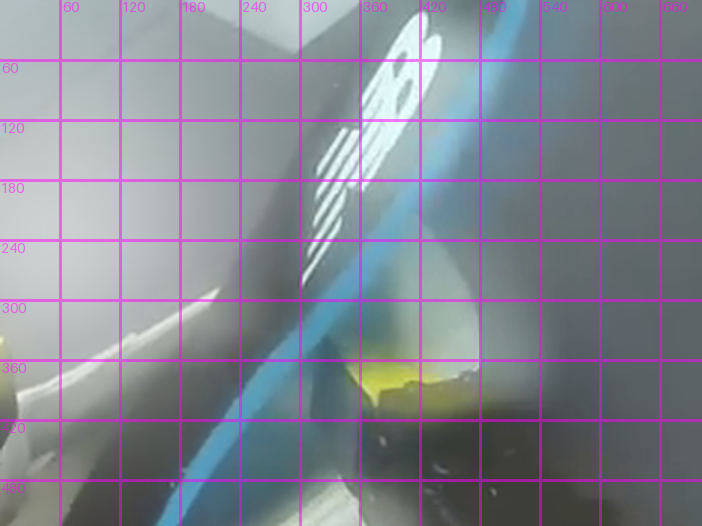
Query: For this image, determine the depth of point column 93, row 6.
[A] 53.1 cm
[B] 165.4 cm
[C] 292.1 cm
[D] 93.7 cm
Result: A
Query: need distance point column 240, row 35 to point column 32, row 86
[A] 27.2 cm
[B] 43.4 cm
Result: A
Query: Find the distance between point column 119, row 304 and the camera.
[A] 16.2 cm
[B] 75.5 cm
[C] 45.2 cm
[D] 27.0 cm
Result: D
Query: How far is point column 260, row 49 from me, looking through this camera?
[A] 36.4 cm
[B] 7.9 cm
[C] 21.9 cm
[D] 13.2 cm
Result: A
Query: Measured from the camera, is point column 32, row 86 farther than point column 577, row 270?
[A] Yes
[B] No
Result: A
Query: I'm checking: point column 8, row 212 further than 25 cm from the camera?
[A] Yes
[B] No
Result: A
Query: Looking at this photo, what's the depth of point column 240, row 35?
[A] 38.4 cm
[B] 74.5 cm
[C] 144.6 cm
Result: A
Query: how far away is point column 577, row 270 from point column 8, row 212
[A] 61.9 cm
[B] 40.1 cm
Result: B
